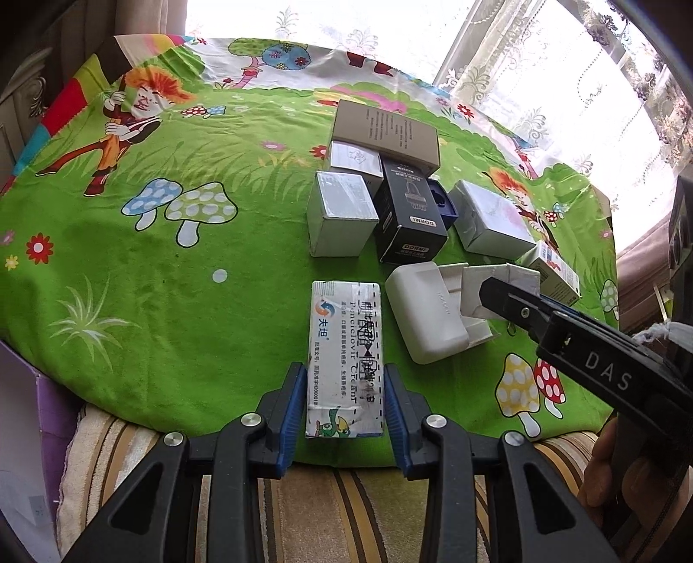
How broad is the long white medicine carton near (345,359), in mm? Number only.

32

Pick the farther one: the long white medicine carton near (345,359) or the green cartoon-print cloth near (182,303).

green cartoon-print cloth

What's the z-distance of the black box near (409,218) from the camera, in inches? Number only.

6.4

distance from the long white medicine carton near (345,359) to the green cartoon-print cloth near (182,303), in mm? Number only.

101

